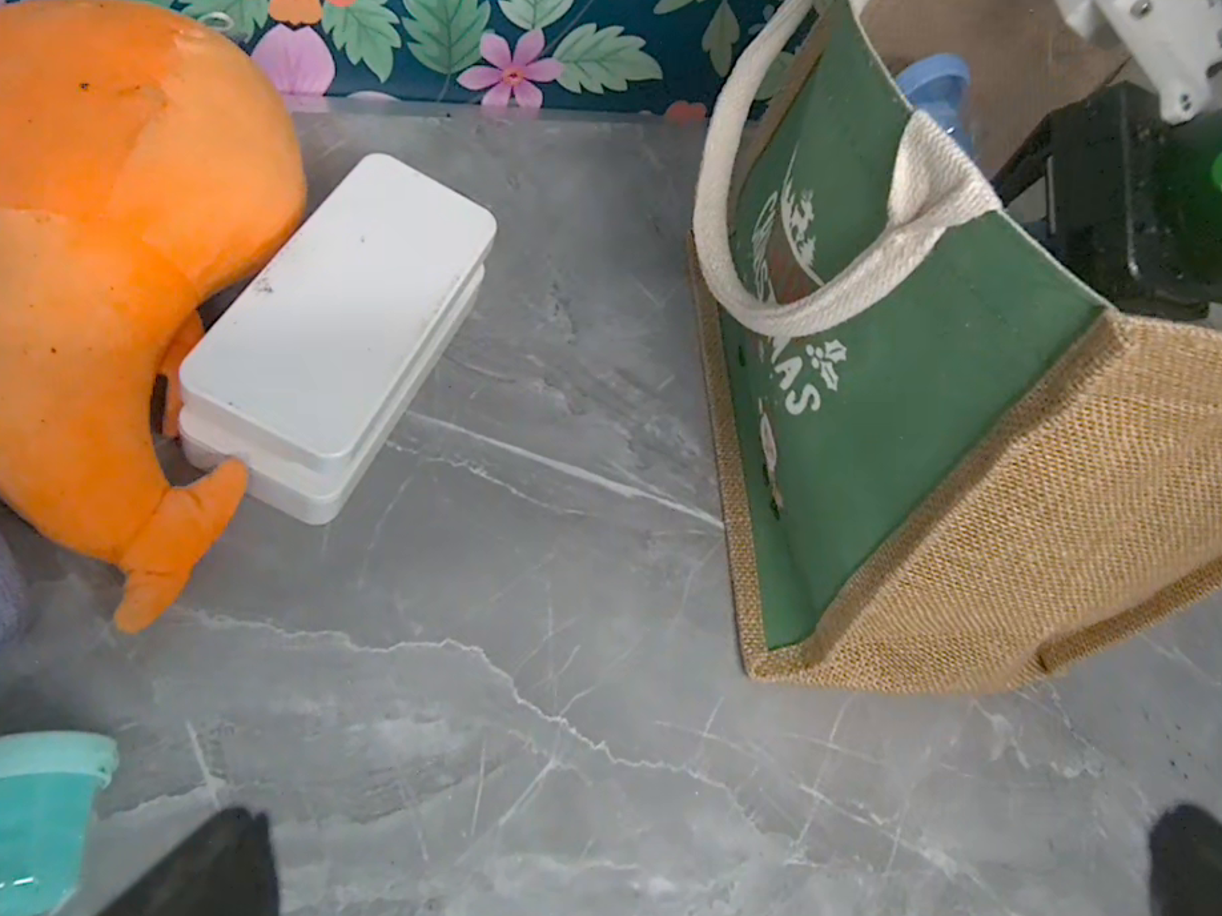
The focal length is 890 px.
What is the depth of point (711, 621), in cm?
40.8
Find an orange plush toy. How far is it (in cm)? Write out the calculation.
Pixel: (116, 136)
Edge pixels: (27, 520), (135, 2)
Span in the image = √((135 − 27)² + (520 − 2)²) = 529 px
Real span ≈ 18.0 cm
Distance from the camera = focal length × real span / span in the image = 890 × 18.0 / 529 = 30.3 cm
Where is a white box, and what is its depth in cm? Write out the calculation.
Pixel: (310, 364)
Edge pixels: (244, 462), (429, 179)
Span in the image = √((429 − 244)² + (462 − 179)²) = 338 px
Real span ≈ 13.6 cm
Distance from the camera = focal length × real span / span in the image = 890 × 13.6 / 338 = 35.8 cm
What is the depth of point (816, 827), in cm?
37.6
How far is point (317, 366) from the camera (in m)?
0.338
